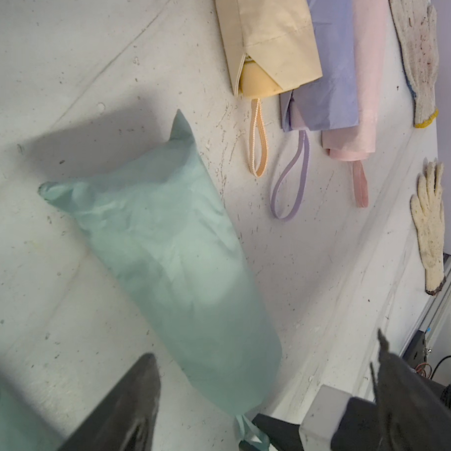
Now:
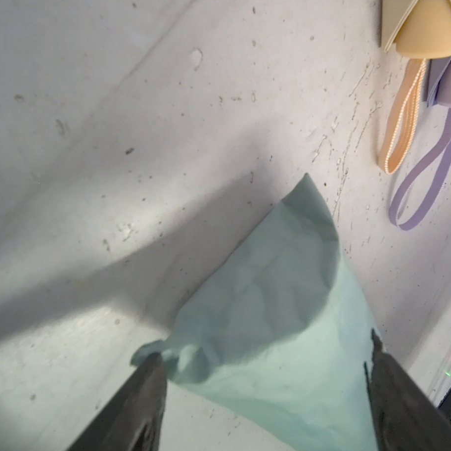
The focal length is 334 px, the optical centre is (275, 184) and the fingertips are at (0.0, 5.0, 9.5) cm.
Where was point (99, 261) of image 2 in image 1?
[45, 230]
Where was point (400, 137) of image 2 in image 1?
[259, 150]
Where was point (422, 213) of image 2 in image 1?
[297, 206]
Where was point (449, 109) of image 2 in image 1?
[299, 131]
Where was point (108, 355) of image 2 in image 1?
[53, 298]
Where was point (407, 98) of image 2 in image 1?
[255, 122]
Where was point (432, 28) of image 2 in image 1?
[257, 81]
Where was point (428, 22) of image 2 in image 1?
[253, 77]
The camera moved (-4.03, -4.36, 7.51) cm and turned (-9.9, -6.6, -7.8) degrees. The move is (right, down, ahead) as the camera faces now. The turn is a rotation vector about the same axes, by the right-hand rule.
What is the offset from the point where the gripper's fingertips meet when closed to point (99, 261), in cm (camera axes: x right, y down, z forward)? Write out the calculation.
Same point in image 1: (45, 230)
Lens distortion: small
With the camera's turn undone = (45, 230) rotated by (9.9, 6.6, 7.8) degrees = (98, 144)
Parallax in y = 144 - 261 = -117 px
Pixels from centre = 144 - 184 = -40 px
Depth = (focal length · move down - pixels from centre · move ahead) / parallax = (334 · (-4.36) - (-40) · 7.51) / (-117) = (-1456.24 - (-300.4)) / (-117) = -1155.84 / (-117) = 9.9 cm
Right of the camera ≈ -5.2 cm
Down from the camera ≈ 2.1 cm
From the fingertips = (right, down, depth) - fingertips = (-5.2, 2.1, 9.9) - (0.0, 5.0, 9.5) = (-5.2, -2.9, 0.4) cm
Between the fingers? no
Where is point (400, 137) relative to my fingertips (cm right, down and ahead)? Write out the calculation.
Same point in image 1: (259, 150)
Lens distortion: small
With the camera's turn undone = (259, 150) rotated by (9.9, 6.6, 7.8) degrees = (307, 91)
Parallax in x = 307 - 400 = -93 px
Pixels from centre = 307 - 275 = 32 px
Depth = (focal length · move right - pixels from centre · move ahead) / parallax = (334 · (-4.03) - 32 · 7.51) / (-93) = (-1346.02 - 240.32) / (-93) = -1586.34 / (-93) = 17.1 cm
Right of the camera ≈ 6.4 cm
Down from the camera ≈ -2.2 cm
From the fingertips = (right, down, depth) - fingertips = (6.4, -2.2, 17.1) - (0.0, 5.0, 9.5) = (6.4, -7.2, 7.6) cm
Between the fingers? no
